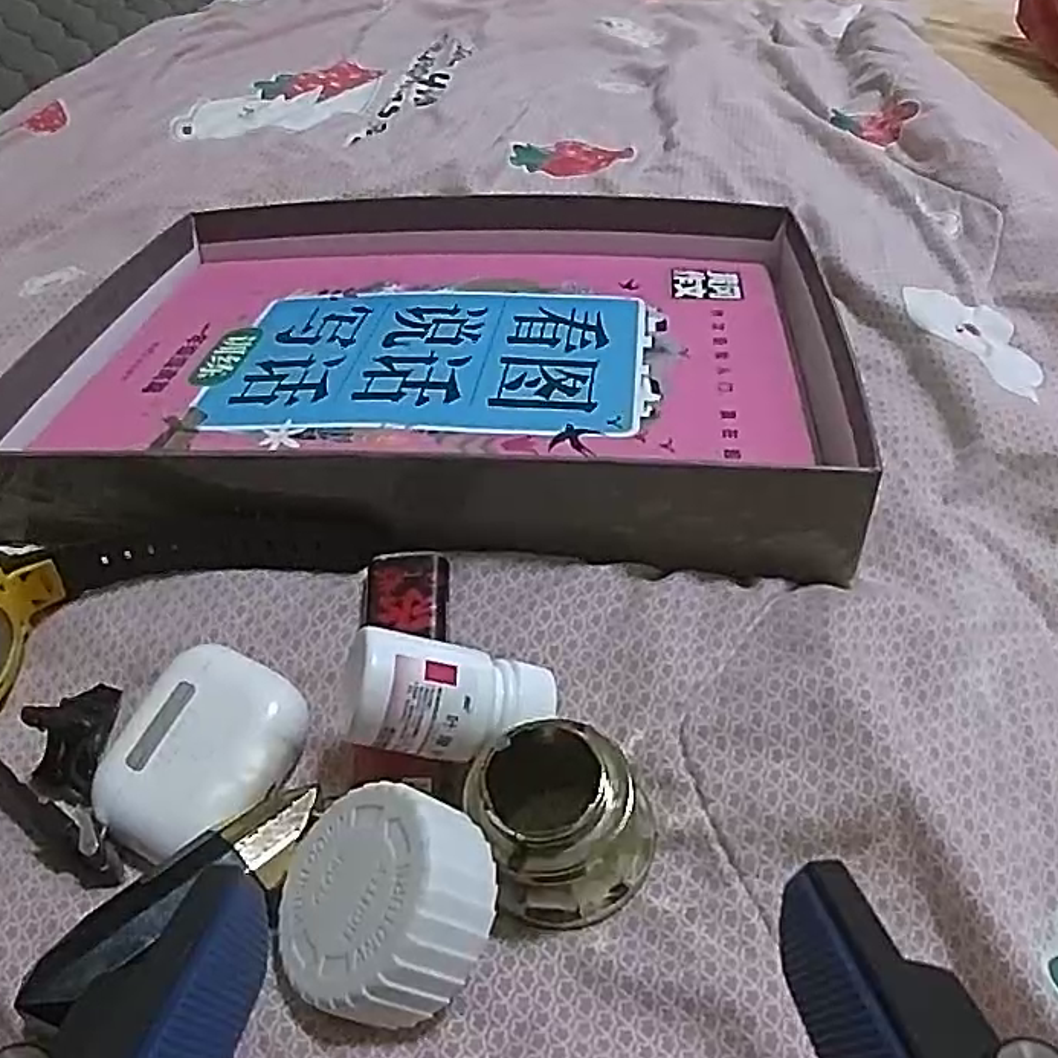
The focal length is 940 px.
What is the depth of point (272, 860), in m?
0.199
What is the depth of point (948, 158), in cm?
48.1
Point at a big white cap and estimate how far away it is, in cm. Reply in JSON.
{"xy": [380, 906], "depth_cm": 17.8}
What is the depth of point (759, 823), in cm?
20.6
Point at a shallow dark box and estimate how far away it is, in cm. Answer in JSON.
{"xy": [388, 501], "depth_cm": 25.9}
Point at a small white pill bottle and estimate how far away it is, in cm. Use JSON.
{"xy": [441, 707], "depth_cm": 20.4}
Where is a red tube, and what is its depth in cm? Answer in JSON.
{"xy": [406, 593], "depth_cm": 24.9}
